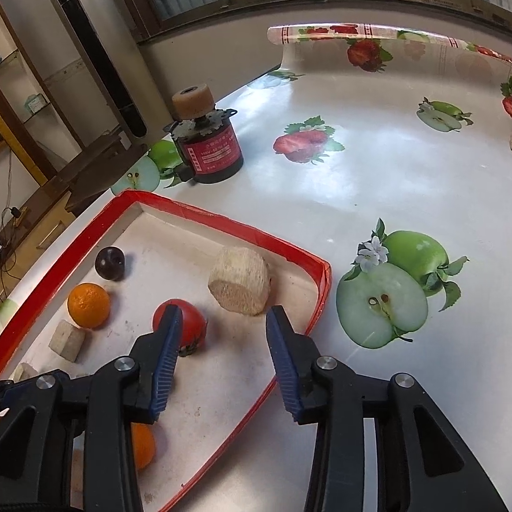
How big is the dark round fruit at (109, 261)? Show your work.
Real size ≈ 2.7 cm
Edge pixels: (109, 246), (109, 280)
Size in the image = 280 - 246 = 34 px
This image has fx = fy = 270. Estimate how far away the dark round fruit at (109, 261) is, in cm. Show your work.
Depth = focal length · real size / size in the image = 270 · 2.7 / 34 = 21.4 cm
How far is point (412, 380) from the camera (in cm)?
6.2
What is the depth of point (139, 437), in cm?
11.2
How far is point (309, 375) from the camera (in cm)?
7.4
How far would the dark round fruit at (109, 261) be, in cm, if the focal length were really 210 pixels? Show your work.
Depth = focal length · real size / size in the image = 210 · 2.7 / 34 = 16.7 cm
